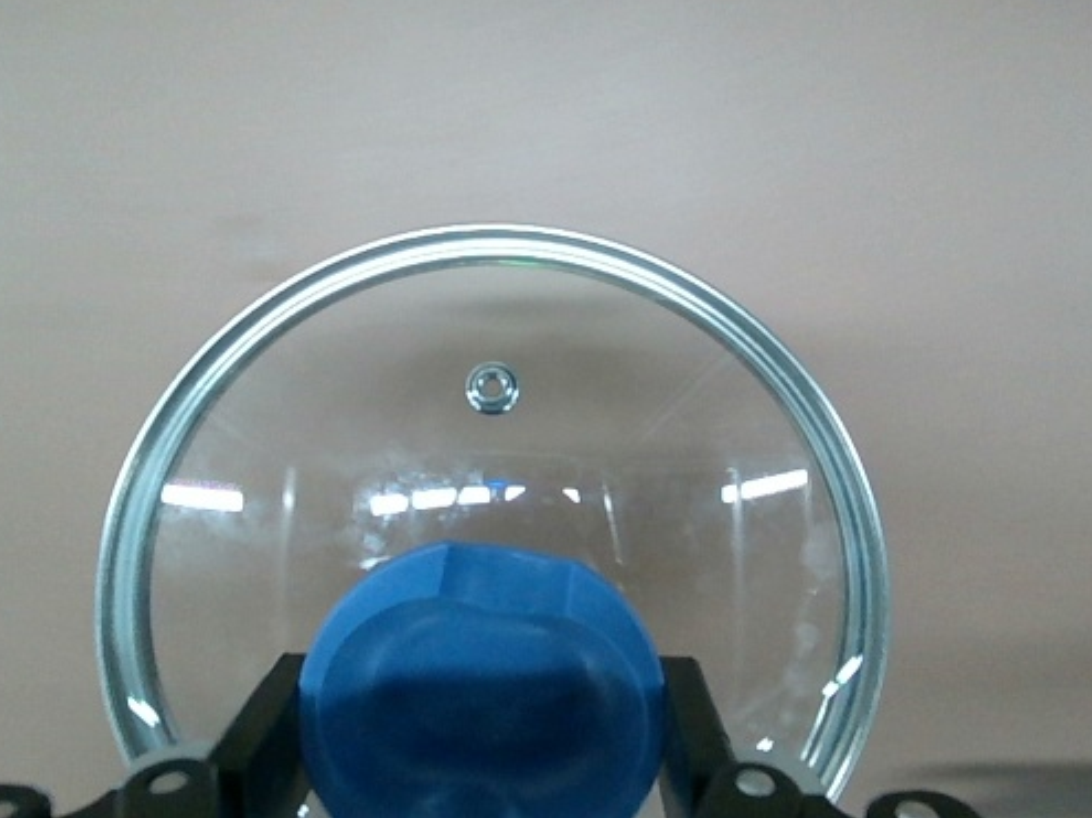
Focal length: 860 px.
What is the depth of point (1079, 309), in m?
0.354
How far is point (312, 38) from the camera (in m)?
0.339
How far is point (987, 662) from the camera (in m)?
0.382
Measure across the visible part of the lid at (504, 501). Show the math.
Actual size: about 17.0 cm
Opposite edges: (117, 481), (880, 521)
Size in pixels = sqrt((880 - 117)^2 + (521 - 481)^2) = 764 px
